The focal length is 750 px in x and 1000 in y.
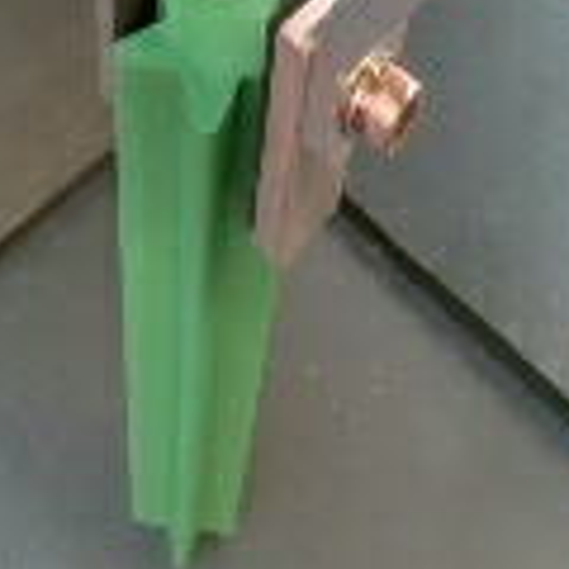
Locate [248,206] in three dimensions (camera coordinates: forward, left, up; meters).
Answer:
(0.141, 0.007, 0.011)

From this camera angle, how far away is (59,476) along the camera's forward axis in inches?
9.82

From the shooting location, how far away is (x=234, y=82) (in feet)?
0.439

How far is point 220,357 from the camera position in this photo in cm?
17.5

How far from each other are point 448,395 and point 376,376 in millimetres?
26

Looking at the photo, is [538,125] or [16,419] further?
[538,125]

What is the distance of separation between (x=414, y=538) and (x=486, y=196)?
10.1cm

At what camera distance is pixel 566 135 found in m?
0.286

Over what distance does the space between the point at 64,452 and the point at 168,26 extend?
154 millimetres

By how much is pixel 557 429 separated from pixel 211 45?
20.1 cm

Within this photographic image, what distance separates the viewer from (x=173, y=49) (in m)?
0.133

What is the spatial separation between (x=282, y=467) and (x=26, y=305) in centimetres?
10.9

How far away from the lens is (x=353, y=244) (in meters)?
0.317

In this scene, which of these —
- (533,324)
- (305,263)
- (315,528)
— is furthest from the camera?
(305,263)

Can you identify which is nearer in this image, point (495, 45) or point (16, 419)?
point (16, 419)

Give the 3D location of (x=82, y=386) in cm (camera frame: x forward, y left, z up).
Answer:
(26.7, 7.4, -2.8)

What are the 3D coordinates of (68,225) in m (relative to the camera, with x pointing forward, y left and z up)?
(0.301, 0.090, 0.019)

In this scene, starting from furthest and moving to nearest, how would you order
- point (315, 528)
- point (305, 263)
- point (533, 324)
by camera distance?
1. point (305, 263)
2. point (533, 324)
3. point (315, 528)

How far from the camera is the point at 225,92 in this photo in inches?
5.22

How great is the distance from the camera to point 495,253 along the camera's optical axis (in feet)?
0.958

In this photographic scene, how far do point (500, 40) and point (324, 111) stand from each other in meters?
0.202

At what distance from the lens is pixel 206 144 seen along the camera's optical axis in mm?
131
